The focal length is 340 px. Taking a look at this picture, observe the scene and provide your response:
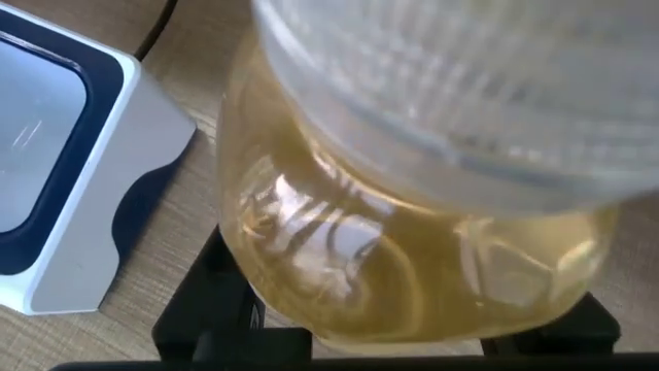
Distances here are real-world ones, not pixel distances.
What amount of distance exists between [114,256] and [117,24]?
143mm

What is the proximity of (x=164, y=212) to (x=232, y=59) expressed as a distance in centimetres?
10.0

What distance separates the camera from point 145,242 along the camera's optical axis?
0.176m

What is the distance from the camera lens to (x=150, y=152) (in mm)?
162

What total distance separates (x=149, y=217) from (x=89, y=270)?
0.039 metres

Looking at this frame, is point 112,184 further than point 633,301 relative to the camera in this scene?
No

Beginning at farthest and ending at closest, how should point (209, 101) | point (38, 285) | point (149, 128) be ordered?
point (209, 101)
point (149, 128)
point (38, 285)

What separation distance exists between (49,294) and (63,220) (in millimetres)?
31

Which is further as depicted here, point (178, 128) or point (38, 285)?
point (178, 128)

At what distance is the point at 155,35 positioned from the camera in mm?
206

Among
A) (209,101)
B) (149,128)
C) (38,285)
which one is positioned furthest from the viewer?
(209,101)

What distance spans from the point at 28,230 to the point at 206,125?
0.317ft

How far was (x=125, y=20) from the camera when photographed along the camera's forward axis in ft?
0.677

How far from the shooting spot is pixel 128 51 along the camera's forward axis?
0.668 ft

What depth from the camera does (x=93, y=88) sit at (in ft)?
0.433

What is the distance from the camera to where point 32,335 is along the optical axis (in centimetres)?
16.1

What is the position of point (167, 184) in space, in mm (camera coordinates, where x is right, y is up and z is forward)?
(-88, -1, 184)

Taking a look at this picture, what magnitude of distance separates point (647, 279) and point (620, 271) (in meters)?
0.017

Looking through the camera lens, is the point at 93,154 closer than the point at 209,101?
Yes

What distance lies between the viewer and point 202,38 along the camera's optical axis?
208 millimetres

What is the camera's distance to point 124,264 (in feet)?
0.564

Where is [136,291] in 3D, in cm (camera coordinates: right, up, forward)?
(-9.7, -5.5, 17.0)

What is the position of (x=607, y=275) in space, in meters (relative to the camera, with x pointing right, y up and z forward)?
(0.164, -0.054, 0.194)
